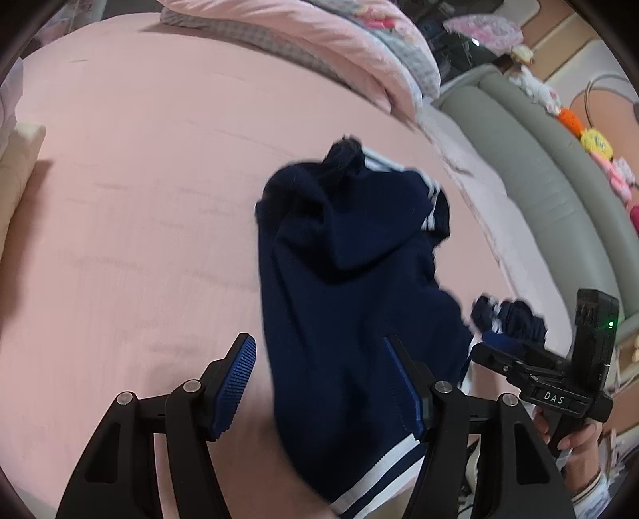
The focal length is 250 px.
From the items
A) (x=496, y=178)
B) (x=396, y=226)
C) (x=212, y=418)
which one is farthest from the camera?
(x=496, y=178)

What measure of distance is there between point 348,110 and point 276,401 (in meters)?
0.56

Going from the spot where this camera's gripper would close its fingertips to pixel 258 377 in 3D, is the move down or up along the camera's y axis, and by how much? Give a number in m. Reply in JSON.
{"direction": "down", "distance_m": 0.032}

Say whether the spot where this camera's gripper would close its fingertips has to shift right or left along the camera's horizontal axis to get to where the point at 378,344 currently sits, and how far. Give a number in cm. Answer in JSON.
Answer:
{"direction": "right", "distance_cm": 4.6}

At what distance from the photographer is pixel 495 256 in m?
0.51

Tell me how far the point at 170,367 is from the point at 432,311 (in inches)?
7.66

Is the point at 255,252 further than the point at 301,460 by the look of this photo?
Yes

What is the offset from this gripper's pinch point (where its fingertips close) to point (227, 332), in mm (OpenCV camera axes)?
(-57, 4, 18)

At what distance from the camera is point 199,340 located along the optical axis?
136 mm

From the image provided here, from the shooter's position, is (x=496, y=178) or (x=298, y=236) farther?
(x=496, y=178)

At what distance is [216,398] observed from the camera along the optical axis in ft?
0.22

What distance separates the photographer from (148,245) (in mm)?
144

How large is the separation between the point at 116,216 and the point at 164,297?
0.08 meters

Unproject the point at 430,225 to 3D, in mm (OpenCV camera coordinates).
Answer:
(155, -64, 304)

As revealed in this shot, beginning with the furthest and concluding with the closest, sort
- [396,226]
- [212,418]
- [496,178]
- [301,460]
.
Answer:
[496,178]
[396,226]
[301,460]
[212,418]

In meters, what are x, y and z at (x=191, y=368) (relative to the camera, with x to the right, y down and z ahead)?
(-0.075, 0.058, 0.126)

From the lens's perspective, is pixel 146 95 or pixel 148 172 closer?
pixel 148 172

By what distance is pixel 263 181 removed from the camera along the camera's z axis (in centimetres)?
22.8

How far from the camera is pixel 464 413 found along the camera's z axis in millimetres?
57

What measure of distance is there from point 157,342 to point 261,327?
0.07 meters

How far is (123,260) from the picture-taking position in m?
0.13

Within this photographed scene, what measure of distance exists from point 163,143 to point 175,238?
122 millimetres

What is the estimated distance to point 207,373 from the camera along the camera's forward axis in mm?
80

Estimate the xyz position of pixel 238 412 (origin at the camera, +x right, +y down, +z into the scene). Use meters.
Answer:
(-0.048, 0.086, 0.127)

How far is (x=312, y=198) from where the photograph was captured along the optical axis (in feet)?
0.53

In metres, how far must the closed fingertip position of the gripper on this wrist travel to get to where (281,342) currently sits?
0.04

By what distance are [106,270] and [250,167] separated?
0.17 m
